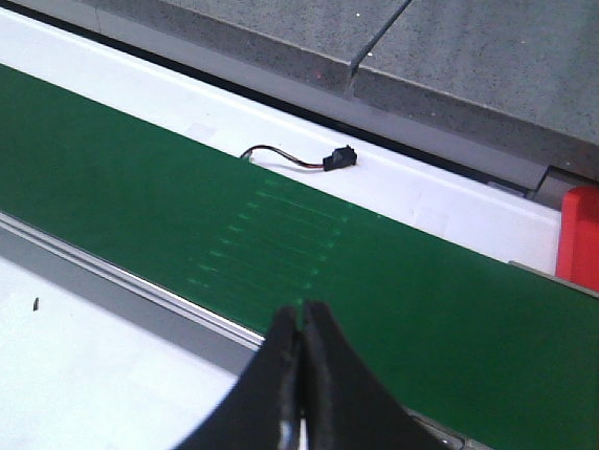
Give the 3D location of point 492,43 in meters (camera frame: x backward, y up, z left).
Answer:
(-0.597, 0.211, -0.225)

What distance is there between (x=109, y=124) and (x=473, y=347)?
36.6 centimetres

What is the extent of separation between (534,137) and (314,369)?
48.6 cm

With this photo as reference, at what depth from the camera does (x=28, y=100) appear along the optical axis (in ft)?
1.613

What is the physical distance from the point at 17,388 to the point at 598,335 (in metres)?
0.417

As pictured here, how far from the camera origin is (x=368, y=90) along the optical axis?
55.2 centimetres

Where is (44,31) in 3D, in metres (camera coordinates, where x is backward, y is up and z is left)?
(-0.702, 0.265, 0.350)

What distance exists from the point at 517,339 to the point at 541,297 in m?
0.046

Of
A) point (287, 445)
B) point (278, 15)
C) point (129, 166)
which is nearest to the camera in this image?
point (287, 445)

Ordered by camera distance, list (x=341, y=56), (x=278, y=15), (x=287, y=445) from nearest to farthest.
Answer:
(x=287, y=445)
(x=341, y=56)
(x=278, y=15)

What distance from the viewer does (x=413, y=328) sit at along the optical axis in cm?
36.3

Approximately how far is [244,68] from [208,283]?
0.345m

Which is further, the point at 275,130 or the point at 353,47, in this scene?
the point at 275,130

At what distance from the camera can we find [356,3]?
0.638 meters

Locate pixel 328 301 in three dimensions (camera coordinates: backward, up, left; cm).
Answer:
(-37.0, -5.4, -2.1)

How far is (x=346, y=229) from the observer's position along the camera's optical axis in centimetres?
41.6

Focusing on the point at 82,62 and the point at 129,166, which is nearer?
the point at 129,166

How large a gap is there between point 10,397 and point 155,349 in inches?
4.03

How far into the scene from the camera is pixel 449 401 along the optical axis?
13.02 inches

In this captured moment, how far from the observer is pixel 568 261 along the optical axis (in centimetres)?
46.5

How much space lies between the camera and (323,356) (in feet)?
0.293

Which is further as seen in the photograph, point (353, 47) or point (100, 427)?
point (353, 47)

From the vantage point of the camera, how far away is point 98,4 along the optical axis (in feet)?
2.118
